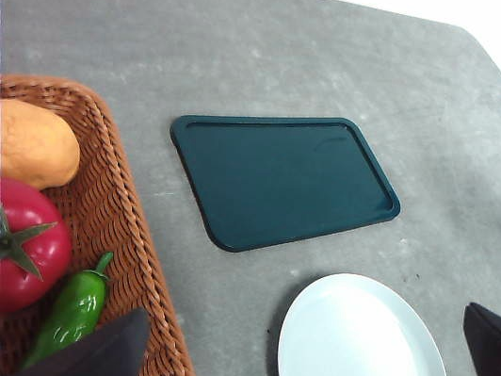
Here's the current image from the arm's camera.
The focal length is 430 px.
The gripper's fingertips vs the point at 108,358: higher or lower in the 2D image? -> higher
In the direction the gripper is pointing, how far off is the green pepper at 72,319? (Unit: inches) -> approx. 5.1 inches
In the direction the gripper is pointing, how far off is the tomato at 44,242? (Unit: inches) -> approx. 5.4 inches
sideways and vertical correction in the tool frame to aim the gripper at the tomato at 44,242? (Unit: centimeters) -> left 16.3 centimeters, down 3.8 centimeters
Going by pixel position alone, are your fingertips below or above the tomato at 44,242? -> below
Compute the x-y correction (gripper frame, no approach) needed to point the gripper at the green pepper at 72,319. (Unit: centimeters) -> left 15.3 centimeters, down 9.0 centimeters
